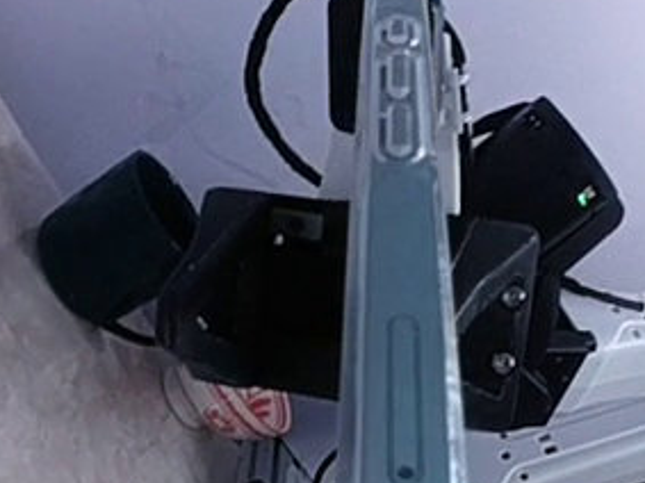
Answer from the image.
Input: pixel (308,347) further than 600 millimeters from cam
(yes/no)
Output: no
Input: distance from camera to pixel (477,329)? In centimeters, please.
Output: Roughly 26 centimeters.
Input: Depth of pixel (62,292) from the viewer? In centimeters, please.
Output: Estimated at 49 centimeters.
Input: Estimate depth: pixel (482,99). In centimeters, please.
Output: 64 centimeters or so.
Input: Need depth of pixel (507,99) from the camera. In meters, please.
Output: 0.64 meters, roughly.
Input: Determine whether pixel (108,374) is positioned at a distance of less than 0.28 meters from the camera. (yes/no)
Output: no
